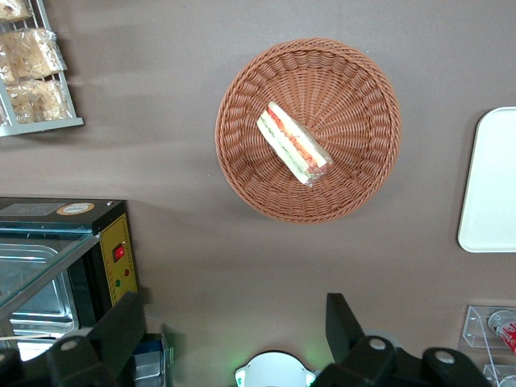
<question>Is the reddish-brown wicker basket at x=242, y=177 within 0.04 meters of the gripper's line of approach?
A: No
B: Yes</question>
<answer>B</answer>
<question>Looking through the gripper camera, what's the vertical distance between the gripper's aim line and the sandwich?
A: 0.08 meters down
B: 0.08 meters up</question>
<answer>B</answer>
<question>I need the approach-axis distance from the fingertips to the sandwich.
A: 0.49 meters
B: 0.32 meters</question>
<answer>B</answer>
<question>Camera view: the sandwich left or right of the gripper?
A: right
B: left</question>
<answer>A</answer>
<question>How far away along the pointing direction is the reddish-brown wicker basket from the gripper fingertips?
A: 0.39 meters
B: 0.18 meters</question>
<answer>A</answer>
